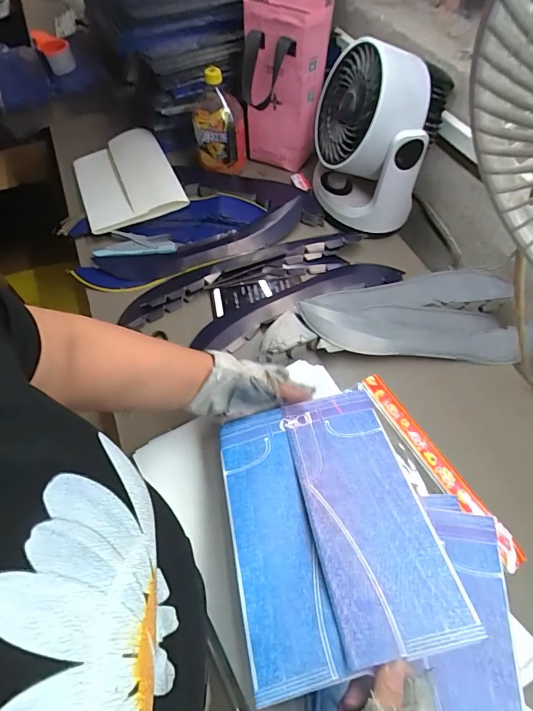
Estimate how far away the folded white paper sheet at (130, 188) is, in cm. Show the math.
Endpoints: (80, 197), (172, 167)
Real size ≈ 20.6 cm
Size in the image = √((172 - 80)² + (197 - 167)²) = 97 px
Focal length ≈ 400 px
Depth = focal length · real size / size in the image = 400 · 20.6 / 97 = 84.9 cm
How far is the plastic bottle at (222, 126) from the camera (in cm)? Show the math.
Endpoints: (213, 65), (223, 173)
Real size ≈ 21.7 cm
Size in the image = √((223 - 213)² + (173 - 65)²) = 108 px
Depth = focal length · real size / size in the image = 400 · 21.7 / 108 = 80.4 cm
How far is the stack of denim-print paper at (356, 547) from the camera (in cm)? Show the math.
Endpoints: (276, 409), (356, 677)
Real size ≈ 29.7 cm
Size in the image = √((356 - 276)² + (677 - 409)²) = 280 px
Depth = focal length · real size / size in the image = 400 · 29.7 / 280 = 42.4 cm
